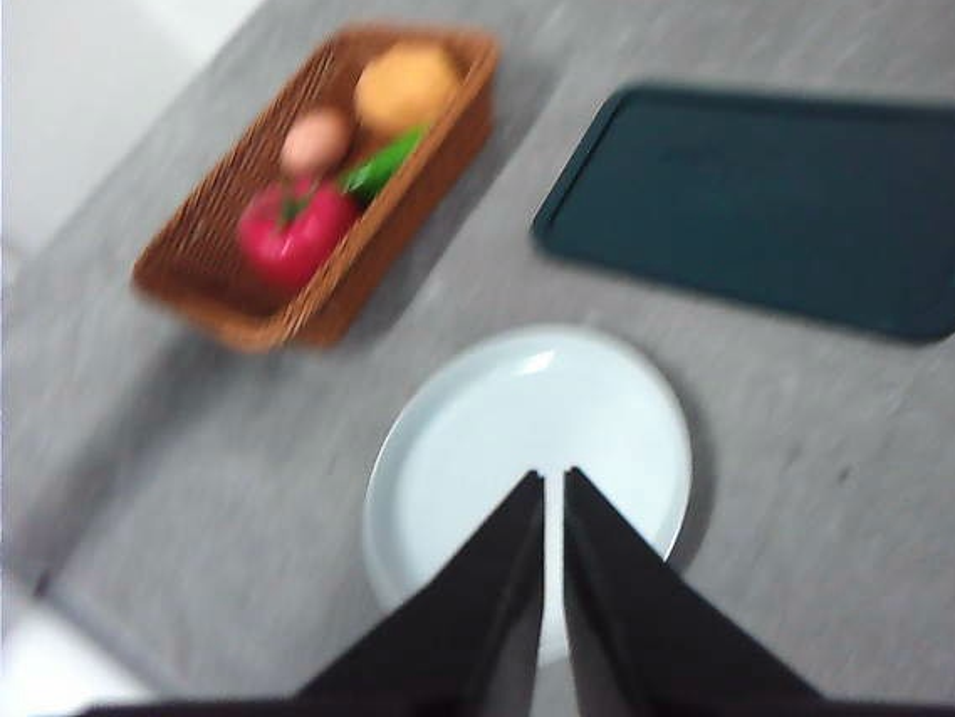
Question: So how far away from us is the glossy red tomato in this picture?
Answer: 0.512 meters.

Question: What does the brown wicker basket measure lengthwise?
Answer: 0.281 meters.

